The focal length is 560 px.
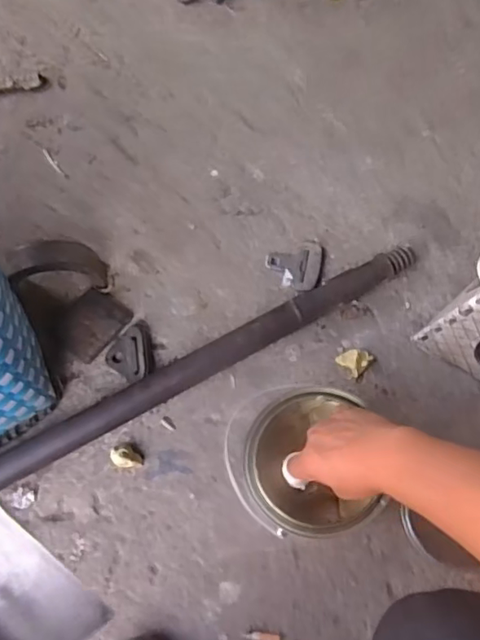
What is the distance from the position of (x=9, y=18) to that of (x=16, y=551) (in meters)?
1.017

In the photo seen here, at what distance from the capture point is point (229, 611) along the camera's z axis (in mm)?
653

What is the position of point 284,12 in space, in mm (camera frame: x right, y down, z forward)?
(76, -493, 973)

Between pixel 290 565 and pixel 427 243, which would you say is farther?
pixel 427 243

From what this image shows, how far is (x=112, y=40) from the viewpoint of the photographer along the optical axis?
98.2cm

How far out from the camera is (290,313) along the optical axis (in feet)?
2.449

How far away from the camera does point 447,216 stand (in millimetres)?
831

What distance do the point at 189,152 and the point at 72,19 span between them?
33.1 cm

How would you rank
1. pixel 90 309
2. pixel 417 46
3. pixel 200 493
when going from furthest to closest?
pixel 417 46
pixel 90 309
pixel 200 493

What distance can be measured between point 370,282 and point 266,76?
0.388m

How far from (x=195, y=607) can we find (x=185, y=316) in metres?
0.386

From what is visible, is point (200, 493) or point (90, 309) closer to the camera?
point (200, 493)

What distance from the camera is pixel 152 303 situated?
0.807 m

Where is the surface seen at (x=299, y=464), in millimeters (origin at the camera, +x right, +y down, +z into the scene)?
(55, 136, 502)

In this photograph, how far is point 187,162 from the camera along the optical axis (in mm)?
876

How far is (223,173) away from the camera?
0.869 meters

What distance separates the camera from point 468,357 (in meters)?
0.694

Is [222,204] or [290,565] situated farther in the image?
[222,204]

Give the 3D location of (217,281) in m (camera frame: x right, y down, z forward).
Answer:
(-0.030, -0.051, 0.814)

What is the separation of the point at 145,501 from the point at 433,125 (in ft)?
2.276

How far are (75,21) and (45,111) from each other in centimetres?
17.8

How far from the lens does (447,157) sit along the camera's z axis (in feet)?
2.821

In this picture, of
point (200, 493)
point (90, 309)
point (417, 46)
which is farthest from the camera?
point (417, 46)
